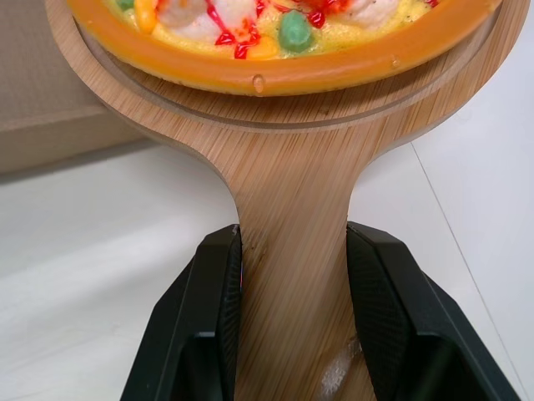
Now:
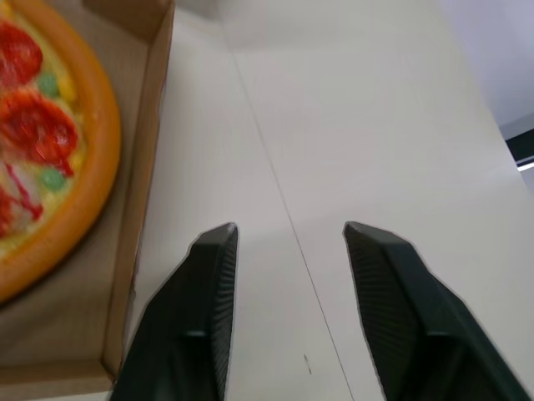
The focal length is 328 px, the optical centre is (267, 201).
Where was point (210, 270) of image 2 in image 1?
on the gripper
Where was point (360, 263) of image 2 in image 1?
on the gripper
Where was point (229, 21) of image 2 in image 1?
out of view
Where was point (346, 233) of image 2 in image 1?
on the gripper
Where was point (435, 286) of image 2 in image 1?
on the gripper
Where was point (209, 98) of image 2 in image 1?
out of view
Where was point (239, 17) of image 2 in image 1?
out of view
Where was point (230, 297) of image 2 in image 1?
on the gripper
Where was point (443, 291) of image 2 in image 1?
on the gripper
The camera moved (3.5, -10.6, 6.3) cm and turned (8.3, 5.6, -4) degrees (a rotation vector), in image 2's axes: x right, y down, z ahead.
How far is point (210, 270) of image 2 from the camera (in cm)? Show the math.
Same point in image 1: it moves with the camera, so can't triangulate
Depth ≈ 6.9 cm
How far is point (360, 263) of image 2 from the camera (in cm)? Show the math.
Same point in image 1: it moves with the camera, so can't triangulate
Depth ≈ 8.6 cm
